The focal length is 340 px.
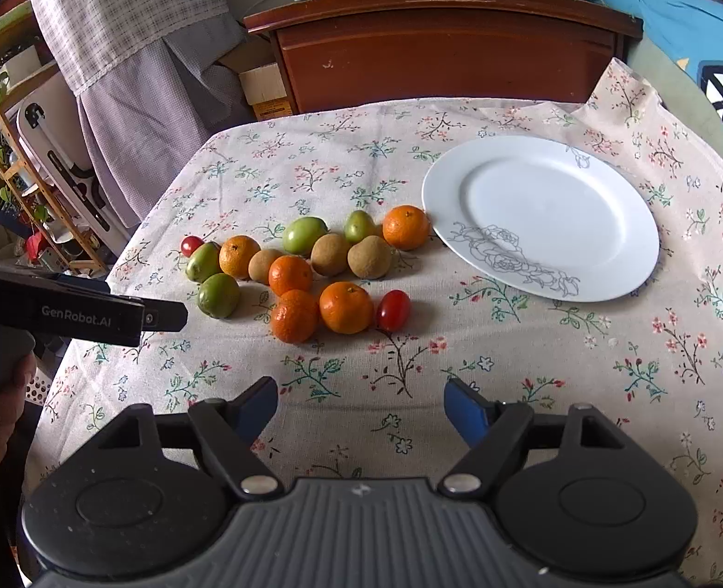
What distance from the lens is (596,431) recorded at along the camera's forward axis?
0.070 meters

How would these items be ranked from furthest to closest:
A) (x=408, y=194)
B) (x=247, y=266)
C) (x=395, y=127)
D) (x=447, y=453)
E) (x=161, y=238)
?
(x=395, y=127), (x=161, y=238), (x=408, y=194), (x=247, y=266), (x=447, y=453)

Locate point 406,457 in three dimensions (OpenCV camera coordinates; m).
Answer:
(0.022, 0.081, 0.158)

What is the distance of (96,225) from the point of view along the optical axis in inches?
26.90

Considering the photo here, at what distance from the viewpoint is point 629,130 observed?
0.279 meters

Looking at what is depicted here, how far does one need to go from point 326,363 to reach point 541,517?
0.540ft

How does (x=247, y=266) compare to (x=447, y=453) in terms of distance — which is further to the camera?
(x=247, y=266)

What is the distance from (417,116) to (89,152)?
26.68 inches

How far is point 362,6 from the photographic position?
0.292 meters

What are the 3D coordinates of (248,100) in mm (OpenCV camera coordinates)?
(-210, -363, 547)

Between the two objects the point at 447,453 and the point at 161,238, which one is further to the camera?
the point at 161,238

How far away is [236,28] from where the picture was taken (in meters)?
0.542

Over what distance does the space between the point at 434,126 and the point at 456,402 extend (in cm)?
33.0

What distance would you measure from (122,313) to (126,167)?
607mm

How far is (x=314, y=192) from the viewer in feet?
1.018

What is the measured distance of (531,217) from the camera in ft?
0.799

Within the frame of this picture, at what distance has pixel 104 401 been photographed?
0.202 metres

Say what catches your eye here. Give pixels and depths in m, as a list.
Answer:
- empty white plate (545, 208): 0.248 m
